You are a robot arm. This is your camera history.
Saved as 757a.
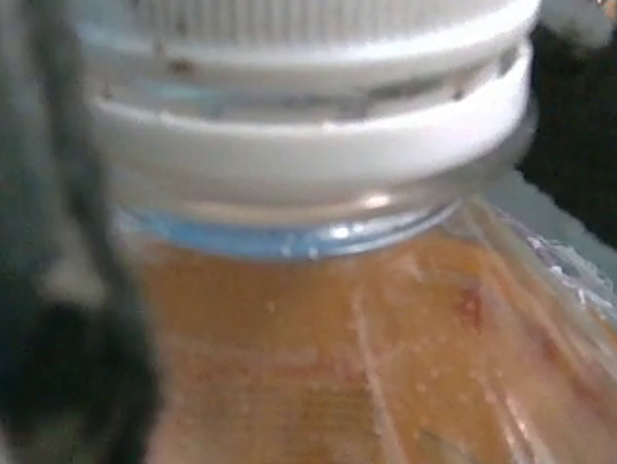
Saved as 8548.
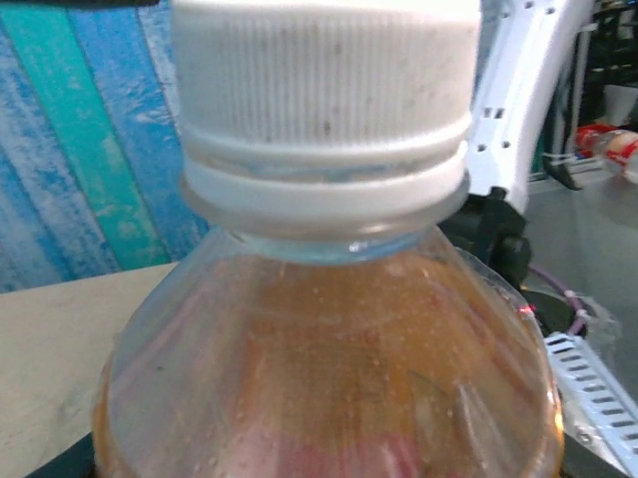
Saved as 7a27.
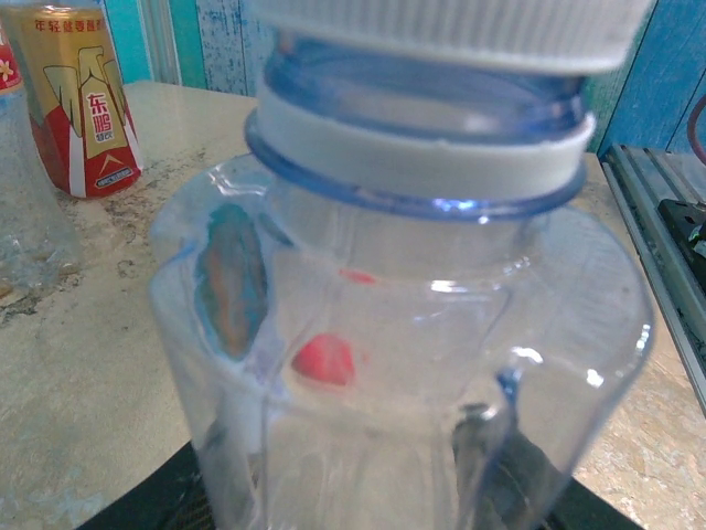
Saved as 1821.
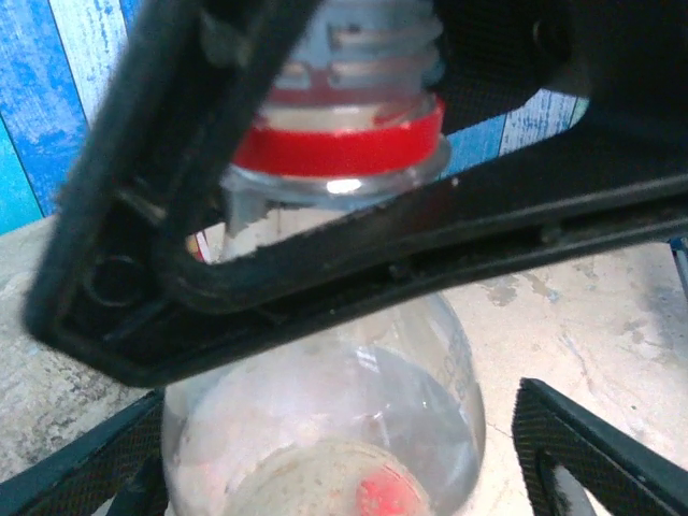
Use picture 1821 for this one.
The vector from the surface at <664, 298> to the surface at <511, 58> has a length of 451 mm.
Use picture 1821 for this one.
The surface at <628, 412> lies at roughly 299 mm from the camera.
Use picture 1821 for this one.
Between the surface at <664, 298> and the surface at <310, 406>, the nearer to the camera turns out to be the surface at <310, 406>.
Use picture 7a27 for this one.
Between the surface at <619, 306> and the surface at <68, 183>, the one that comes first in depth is the surface at <619, 306>.
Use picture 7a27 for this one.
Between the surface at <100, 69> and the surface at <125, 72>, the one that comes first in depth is the surface at <100, 69>.
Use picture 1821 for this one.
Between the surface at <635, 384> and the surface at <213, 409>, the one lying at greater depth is the surface at <635, 384>.
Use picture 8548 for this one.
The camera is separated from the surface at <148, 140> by 605 mm.
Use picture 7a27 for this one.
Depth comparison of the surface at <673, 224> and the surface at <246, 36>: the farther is the surface at <246, 36>.
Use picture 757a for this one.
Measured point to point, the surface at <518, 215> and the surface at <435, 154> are 504 mm apart.
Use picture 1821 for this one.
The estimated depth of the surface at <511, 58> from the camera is 77 mm.
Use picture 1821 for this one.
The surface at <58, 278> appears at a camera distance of 34 mm.
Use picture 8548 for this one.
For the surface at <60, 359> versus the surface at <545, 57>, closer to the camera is the surface at <545, 57>.
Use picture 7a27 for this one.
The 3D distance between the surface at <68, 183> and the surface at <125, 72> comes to 438 mm.
